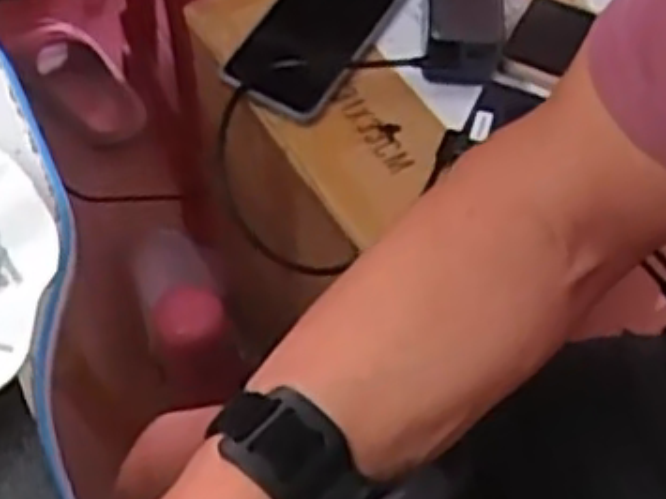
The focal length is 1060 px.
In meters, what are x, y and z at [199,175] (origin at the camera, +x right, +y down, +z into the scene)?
(-0.141, -0.078, 1.137)

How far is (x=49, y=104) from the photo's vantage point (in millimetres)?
1293

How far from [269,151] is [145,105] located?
0.63 meters

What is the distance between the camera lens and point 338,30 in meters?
0.82

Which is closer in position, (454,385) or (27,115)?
(454,385)

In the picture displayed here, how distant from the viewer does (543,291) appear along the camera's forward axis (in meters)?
0.42

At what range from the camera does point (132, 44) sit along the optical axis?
1295mm

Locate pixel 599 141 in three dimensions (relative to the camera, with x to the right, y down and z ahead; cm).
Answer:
(10.2, -4.1, 40.4)

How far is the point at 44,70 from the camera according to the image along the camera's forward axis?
4.567ft

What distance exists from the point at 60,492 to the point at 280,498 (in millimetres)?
91

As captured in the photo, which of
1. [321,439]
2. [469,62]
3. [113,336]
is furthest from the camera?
[113,336]

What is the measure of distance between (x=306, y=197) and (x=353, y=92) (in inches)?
3.29

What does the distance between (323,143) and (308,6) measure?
128mm

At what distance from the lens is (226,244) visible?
117.2 cm

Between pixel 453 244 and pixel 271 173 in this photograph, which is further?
pixel 271 173

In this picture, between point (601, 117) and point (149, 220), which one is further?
point (149, 220)

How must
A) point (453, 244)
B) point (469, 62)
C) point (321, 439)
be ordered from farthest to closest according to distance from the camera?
point (469, 62) > point (453, 244) > point (321, 439)

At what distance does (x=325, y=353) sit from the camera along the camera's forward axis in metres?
0.39

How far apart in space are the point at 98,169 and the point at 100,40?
291 mm

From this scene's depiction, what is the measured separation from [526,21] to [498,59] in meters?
0.07

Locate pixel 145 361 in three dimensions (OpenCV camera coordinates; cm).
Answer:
(-19.5, 11.6, 111.1)

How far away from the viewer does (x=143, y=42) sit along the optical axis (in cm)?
130.2

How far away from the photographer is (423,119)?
75.2cm
